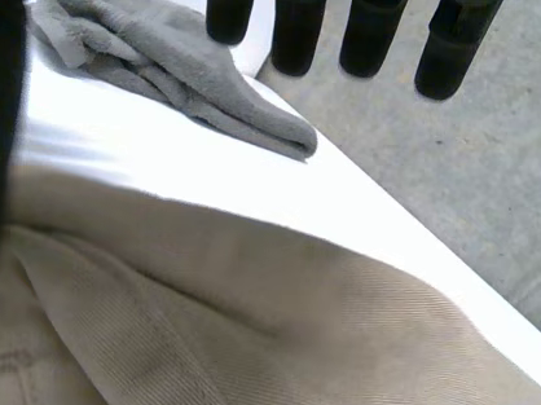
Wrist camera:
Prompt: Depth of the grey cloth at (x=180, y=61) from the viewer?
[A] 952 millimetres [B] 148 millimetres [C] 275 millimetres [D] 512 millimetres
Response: D

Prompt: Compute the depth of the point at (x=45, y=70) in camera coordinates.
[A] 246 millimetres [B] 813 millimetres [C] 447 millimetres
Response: C

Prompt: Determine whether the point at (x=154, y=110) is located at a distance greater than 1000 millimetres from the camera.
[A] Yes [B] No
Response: B

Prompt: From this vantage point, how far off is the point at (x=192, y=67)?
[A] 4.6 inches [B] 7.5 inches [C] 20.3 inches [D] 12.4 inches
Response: C

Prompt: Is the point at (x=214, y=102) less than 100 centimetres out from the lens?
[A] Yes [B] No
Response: A

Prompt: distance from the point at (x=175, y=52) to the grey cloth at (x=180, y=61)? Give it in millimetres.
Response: 10 millimetres

